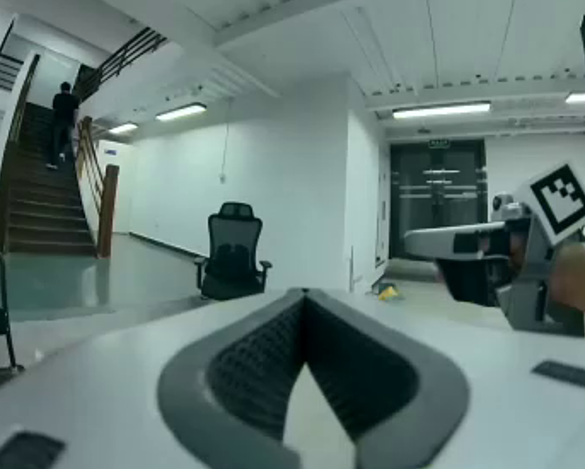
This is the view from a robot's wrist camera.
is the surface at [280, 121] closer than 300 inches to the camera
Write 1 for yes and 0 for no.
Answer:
1
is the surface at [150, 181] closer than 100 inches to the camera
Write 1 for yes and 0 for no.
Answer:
0
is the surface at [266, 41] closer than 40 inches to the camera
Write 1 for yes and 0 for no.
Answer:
0
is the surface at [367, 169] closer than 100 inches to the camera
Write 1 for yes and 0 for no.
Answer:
0
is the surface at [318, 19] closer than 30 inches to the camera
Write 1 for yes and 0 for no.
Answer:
0
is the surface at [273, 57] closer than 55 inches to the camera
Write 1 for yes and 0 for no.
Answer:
0
